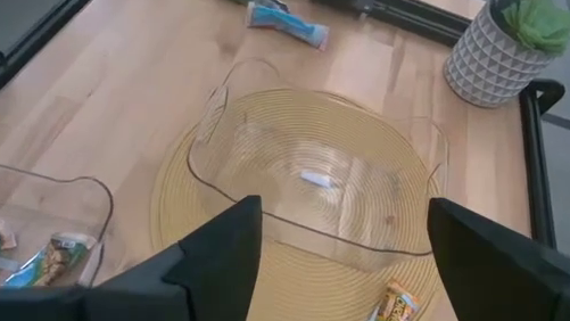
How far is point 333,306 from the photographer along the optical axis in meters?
0.394

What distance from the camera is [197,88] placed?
0.514 metres

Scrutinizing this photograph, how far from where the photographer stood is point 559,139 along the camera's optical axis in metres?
1.807

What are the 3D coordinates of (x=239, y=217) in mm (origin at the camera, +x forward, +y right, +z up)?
(91, -11, -14)

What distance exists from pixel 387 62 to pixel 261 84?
0.227m

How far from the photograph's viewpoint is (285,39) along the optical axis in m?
0.593

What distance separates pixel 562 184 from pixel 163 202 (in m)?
1.913

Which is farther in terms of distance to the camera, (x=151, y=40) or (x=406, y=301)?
(x=151, y=40)

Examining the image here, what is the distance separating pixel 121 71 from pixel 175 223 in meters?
0.235

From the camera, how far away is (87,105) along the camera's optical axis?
0.473 metres

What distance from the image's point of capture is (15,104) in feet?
1.502

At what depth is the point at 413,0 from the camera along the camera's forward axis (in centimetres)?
67.8

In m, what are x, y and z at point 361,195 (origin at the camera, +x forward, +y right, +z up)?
(0.471, 0.100, -0.045)

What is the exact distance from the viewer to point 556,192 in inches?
63.90

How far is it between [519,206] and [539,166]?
8.0cm

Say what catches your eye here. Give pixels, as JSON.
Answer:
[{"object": "clear bin", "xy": [311, 186]}]

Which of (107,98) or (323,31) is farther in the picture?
(323,31)

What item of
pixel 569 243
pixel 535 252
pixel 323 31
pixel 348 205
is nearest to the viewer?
pixel 535 252
